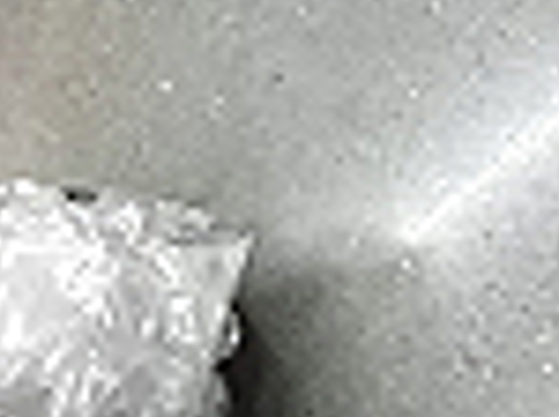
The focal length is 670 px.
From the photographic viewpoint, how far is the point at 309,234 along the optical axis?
17.12 inches

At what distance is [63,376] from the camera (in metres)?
0.336

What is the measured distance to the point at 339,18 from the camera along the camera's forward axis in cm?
44.2

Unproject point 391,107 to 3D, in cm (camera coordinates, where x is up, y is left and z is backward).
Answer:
(6.1, -6.7, -40.0)

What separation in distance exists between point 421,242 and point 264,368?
14.2cm

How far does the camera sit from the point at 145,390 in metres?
0.340

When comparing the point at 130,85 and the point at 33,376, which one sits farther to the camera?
the point at 130,85

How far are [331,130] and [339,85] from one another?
0.030 metres

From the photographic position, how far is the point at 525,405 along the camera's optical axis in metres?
0.317

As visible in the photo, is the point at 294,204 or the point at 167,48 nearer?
the point at 294,204

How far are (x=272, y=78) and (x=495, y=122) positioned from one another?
0.186m

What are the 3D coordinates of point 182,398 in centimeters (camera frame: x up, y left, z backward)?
(-9.1, 4.5, -34.4)

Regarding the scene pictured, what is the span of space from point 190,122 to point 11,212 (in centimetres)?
20.2

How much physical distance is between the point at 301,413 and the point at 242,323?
0.256 ft

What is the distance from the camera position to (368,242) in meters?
0.399

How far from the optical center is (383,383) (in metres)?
0.379

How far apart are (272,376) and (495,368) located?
160 mm

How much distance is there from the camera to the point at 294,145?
1.495 feet

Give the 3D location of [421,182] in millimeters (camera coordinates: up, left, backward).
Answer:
(15, -81, -377)

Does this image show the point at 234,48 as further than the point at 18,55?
No

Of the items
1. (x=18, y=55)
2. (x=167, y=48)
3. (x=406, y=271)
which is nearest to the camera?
(x=406, y=271)

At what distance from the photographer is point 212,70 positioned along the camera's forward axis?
0.530m

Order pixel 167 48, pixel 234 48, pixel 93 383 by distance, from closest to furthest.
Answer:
1. pixel 93 383
2. pixel 234 48
3. pixel 167 48
